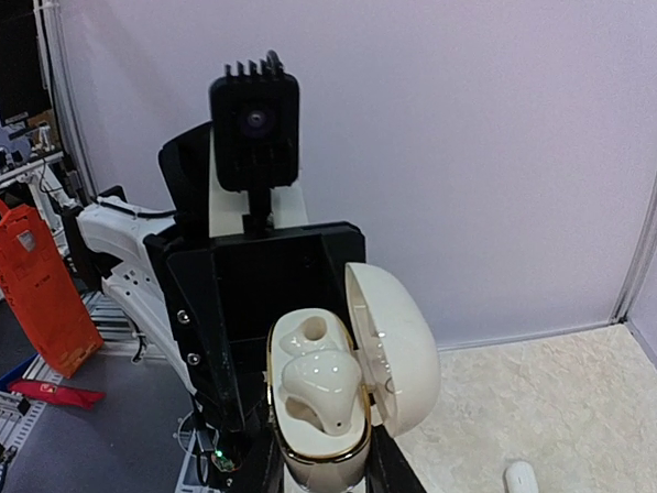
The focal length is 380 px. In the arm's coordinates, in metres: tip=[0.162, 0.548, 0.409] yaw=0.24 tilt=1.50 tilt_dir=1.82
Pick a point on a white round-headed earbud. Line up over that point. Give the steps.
White round-headed earbud: at (321, 380)
Going straight down, the gripper lands at: (324, 443)
Error right in the image ≈ 0.002 m
Error up in the image ≈ -0.003 m
Image right, in the arm's axes = (cos(yaw), sin(yaw)) = (cos(0.24), sin(0.24)) = (0.971, 0.238)
Image up, in the arm's axes = (-sin(yaw), cos(yaw)) = (-0.238, 0.971)
Move = error right × image right + error up × image up = 0.002 × (0.971, 0.238) + (-0.003) × (-0.238, 0.971) = (0.003, -0.002) m
Target = tip + move = (0.162, 0.548) + (0.003, -0.002) = (0.165, 0.546) m
Length of the move = √(0.003² + (-0.002)²) = 0.004 m
Lined up before moving (within 0.02 m)? 0.004 < 0.02, so yes
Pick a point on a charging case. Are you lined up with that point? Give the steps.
Charging case: at (395, 352)
Going straight down, the gripper lands at: (324, 443)
Error right in the image ≈ 0.018 m
Error up in the image ≈ -0.001 m
Image right, in the arm's axes = (cos(yaw), sin(yaw)) = (cos(0.24), sin(0.24)) = (0.971, 0.238)
Image up, in the arm's axes = (-sin(yaw), cos(yaw)) = (-0.238, 0.971)
Move = error right × image right + error up × image up = 0.018 × (0.971, 0.238) + (-0.001) × (-0.238, 0.971) = (0.018, 0.003) m
Target = tip + move = (0.162, 0.548) + (0.018, 0.003) = (0.180, 0.551) m
Length of the move = √(0.018² + 0.003²) = 0.018 m
Lined up (within 0.02 m)? 0.018 < 0.02, so yes
